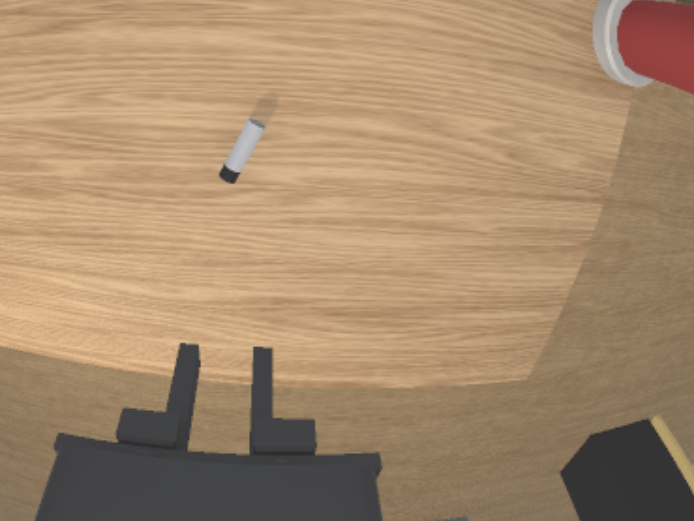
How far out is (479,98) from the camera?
32.3cm

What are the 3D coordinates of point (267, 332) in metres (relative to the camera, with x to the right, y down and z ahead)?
(-0.075, 0.070, 0.419)

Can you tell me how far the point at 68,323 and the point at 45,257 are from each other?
0.082 m

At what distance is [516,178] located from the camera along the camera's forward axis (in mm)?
366

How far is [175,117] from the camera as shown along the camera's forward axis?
0.976ft

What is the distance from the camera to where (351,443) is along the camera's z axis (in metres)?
1.946

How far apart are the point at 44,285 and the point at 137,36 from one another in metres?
0.265

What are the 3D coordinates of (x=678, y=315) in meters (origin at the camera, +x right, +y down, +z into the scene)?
(1.756, 0.361, 1.895)

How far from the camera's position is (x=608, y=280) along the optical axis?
5.377 feet

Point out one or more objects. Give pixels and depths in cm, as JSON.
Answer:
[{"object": "battery", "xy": [241, 150], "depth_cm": 30.5}]

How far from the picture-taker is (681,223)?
61.72 inches

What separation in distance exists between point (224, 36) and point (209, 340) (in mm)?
283

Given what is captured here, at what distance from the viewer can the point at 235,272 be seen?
0.377 meters

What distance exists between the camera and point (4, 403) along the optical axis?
1664mm
